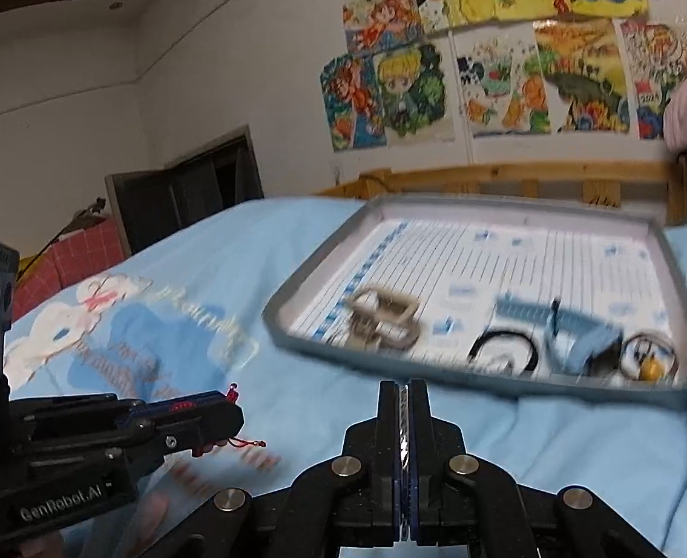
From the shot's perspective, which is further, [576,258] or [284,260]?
[284,260]

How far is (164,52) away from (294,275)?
7.610 ft

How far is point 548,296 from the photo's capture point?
0.287 meters

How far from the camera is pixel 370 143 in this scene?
4.319ft

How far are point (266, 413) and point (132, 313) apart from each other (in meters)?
0.230

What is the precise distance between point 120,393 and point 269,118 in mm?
1527

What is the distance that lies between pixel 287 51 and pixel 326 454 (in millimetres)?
1590

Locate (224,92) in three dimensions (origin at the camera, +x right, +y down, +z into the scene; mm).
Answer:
(-624, -934, 1652)

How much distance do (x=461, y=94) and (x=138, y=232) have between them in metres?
1.554

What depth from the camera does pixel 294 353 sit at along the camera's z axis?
315 mm

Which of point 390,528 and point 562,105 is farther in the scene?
point 562,105

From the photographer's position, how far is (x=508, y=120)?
998 millimetres

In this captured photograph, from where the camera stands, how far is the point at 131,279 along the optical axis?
49.3 centimetres

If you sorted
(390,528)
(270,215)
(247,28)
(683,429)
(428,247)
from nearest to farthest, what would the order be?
(390,528) < (683,429) < (428,247) < (270,215) < (247,28)

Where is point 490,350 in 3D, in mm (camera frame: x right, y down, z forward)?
(108, 53, 258)

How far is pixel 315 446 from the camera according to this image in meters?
0.214

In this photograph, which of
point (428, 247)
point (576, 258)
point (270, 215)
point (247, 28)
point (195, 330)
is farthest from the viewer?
point (247, 28)

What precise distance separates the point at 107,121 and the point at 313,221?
7.992 feet

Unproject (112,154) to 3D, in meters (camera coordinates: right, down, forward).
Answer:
(-1.595, -0.846, 2.083)

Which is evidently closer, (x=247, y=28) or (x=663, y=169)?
(x=663, y=169)

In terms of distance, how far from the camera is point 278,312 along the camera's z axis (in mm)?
344

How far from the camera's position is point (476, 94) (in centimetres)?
102.4

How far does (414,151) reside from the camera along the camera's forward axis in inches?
48.31
